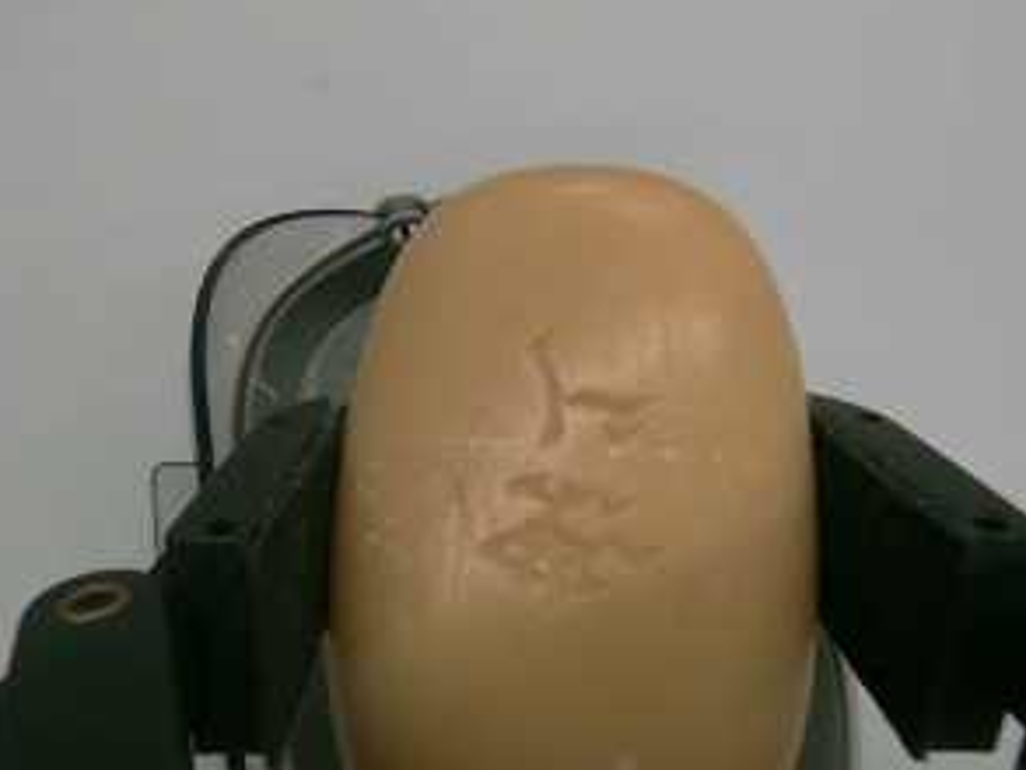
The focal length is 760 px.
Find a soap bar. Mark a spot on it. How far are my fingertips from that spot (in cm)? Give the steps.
Where the fingertips would meet: at (548, 456), depth ≈ 11.4 cm
Soap bar: at (572, 621), depth ≈ 7.5 cm
Ahead = object depth − fingertip depth = 7.5 − 11.4 = -3.9 cm
Right of the fingertips ≈ -0.1 cm
Down from the fingertips ≈ 1.4 cm
Distance = √(ahead² + right² + down²) = √((-3.9)² + (-0.1)² + 1.4²) = 4.1 cm
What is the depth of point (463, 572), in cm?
7.8
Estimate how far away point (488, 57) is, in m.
0.233
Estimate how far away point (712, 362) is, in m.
0.086
